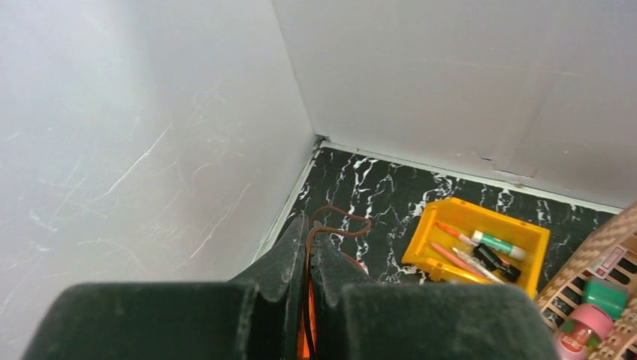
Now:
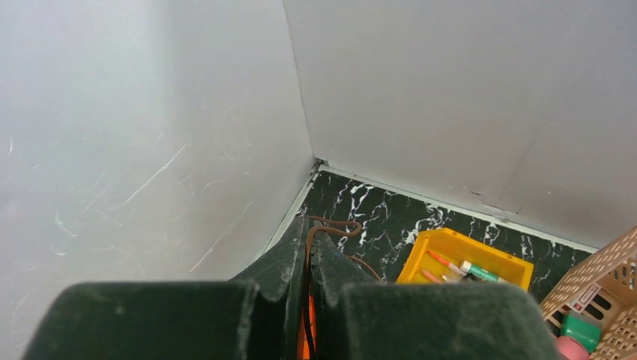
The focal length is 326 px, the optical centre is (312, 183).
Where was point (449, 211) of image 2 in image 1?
[458, 179]
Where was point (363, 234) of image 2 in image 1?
[369, 209]
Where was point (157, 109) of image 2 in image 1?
[128, 92]
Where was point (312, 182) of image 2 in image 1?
[314, 160]
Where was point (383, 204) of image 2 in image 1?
[388, 177]
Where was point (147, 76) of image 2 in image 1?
[112, 58]
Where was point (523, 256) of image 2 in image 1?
[540, 221]
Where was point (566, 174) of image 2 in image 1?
[584, 130]
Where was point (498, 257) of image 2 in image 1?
[511, 225]
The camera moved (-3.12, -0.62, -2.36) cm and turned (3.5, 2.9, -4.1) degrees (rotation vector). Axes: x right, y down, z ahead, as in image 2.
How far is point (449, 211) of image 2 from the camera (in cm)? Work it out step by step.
Match in image 1: (458, 179)
Lens distortion: small
With the camera's turn undone = (458, 179) rotated by (-3.5, -2.9, 4.1) degrees = (438, 208)
Shift in x = 438 - 449 = -11 px
Pixels from centre = 438 - 312 = 126 px
Depth = (focal length × move right - pixels from centre × move ahead) / shift = (326 × (-3.12) - 126 × (-2.36)) / (-11) = (-1017.12 - (-297.36)) / (-11) = -719.76 / (-11) = 65.4 cm
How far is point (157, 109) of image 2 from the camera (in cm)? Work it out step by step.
Match in image 1: (128, 92)
Lens distortion: small
With the camera's turn undone = (128, 92) rotated by (-3.5, -2.9, 4.1) degrees = (115, 97)
Shift in x = 115 - 157 = -42 px
Pixels from centre = 115 - 312 = -197 px
Depth = (focal length × move right - pixels from centre × move ahead) / shift = (326 × (-3.12) - (-197) × (-2.36)) / (-42) = (-1017.12 - 464.92) / (-42) = -1482.04 / (-42) = 35.3 cm
